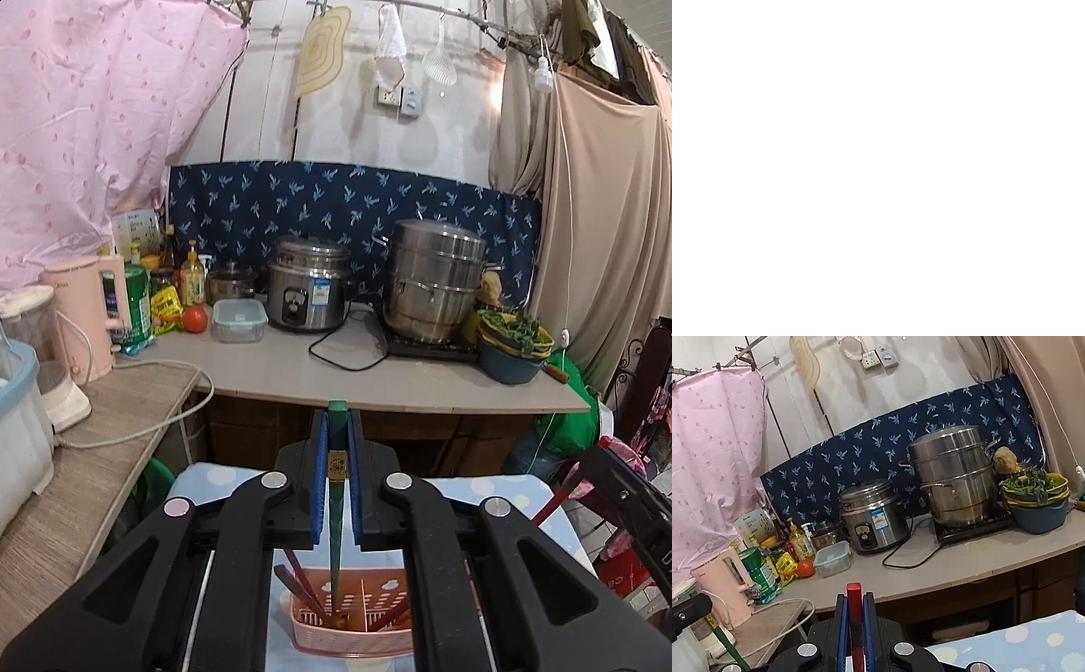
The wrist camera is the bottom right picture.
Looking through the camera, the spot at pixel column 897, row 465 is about 114.8 cm away.
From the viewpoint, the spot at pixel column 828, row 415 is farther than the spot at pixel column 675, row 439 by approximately 48.7 cm.
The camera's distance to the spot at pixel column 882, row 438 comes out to 112.1 cm.
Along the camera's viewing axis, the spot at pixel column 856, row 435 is 113.6 cm out.
